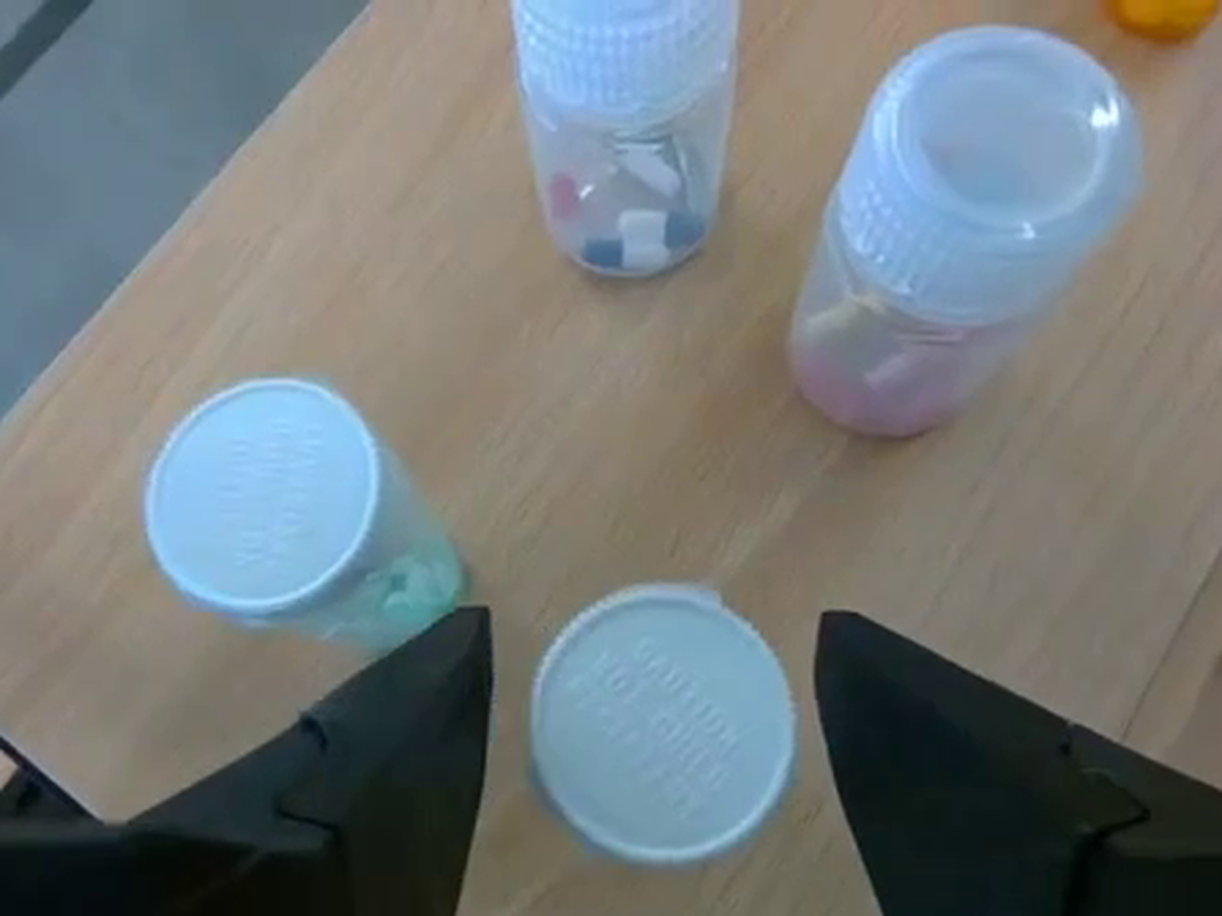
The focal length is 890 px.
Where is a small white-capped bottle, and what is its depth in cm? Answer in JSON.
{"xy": [624, 58], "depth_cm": 11.7}
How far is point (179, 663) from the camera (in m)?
0.154
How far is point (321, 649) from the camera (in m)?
0.152
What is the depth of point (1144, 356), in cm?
15.6
